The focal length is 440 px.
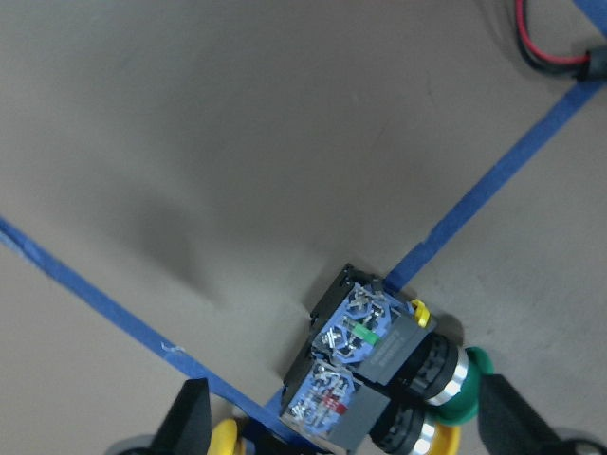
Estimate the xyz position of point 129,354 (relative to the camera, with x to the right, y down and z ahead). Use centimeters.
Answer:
(-8.7, 6.1, 21.6)

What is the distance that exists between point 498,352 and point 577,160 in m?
0.10

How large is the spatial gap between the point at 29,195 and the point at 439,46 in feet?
0.62

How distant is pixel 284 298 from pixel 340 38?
0.390 feet

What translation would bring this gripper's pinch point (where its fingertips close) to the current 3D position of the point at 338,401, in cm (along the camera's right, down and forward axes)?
(0.2, 2.0, 3.7)

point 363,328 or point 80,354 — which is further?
point 80,354

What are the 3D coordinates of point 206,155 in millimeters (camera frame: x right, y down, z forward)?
(-44, -32, 194)

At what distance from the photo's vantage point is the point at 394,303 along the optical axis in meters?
0.20

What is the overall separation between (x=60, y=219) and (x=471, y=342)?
0.20 metres

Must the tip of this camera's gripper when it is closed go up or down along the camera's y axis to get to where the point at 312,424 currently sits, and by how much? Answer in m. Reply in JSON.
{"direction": "down", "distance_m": 0.030}

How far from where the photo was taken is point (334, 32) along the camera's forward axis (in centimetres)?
18.2

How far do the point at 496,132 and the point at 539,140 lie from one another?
0.02 meters

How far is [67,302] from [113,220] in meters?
0.05

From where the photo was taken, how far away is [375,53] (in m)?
0.18

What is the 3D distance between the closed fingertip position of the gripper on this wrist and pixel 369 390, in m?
0.04

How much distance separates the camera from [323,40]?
183 mm

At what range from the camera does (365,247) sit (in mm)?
206

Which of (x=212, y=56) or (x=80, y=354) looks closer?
(x=212, y=56)

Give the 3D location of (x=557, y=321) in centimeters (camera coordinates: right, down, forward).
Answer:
(12.5, 4.6, 21.8)

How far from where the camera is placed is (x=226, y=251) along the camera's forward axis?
0.20 m

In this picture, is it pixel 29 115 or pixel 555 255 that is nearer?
pixel 29 115

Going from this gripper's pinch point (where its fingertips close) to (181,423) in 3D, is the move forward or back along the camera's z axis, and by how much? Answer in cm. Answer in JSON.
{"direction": "back", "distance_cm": 4.3}

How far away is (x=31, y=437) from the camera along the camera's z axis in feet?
0.74

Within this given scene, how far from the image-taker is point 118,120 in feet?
0.62

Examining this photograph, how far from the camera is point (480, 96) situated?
0.19m
